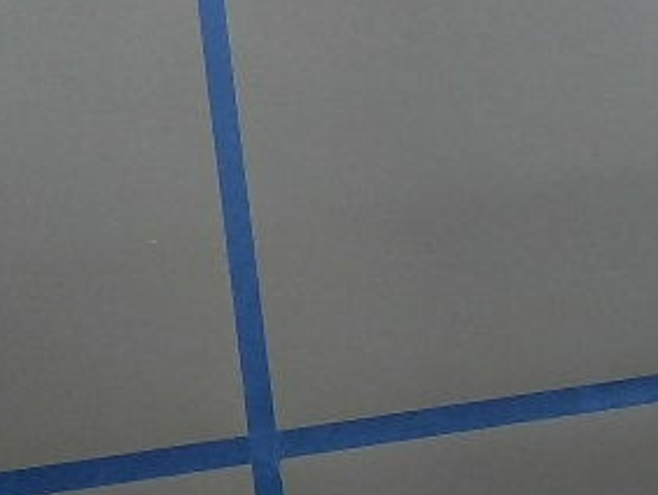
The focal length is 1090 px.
spatial distance the surface at <537, 80> to the surface at <316, 363>: 135 millimeters
range the surface at <505, 426> to the surface at <400, 178>: 98 millimeters
est. distance the surface at <297, 211> to the surface at <535, 115>: 97 millimeters
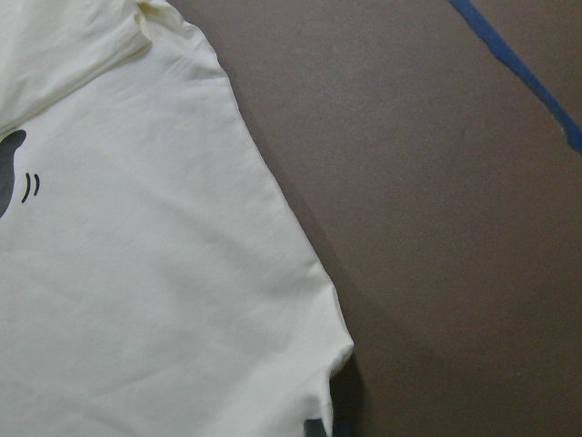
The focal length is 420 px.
spatial distance the surface at <25, 319> to the surface at <98, 226>: 72 millimeters
range the surface at <448, 266> to the surface at <352, 71>: 133 millimeters
est. distance the surface at <67, 400> to the surface at <517, 19>: 341 millimeters
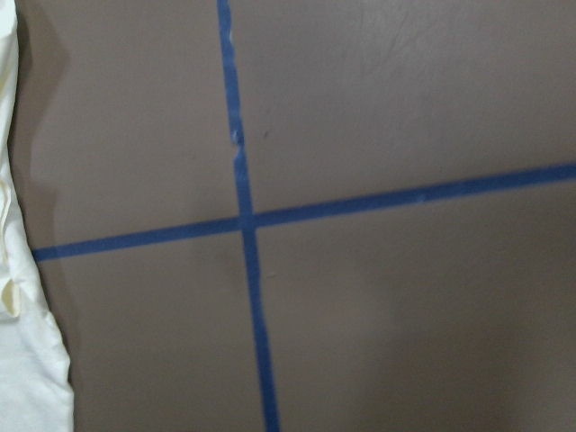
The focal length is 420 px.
spatial distance the surface at <436, 323> to the surface at <150, 280>: 190 millimeters
range the surface at <55, 415> to the surface at <317, 341>: 202 millimeters
est. distance the surface at <199, 297> to the surface at <295, 278>: 68 millimeters
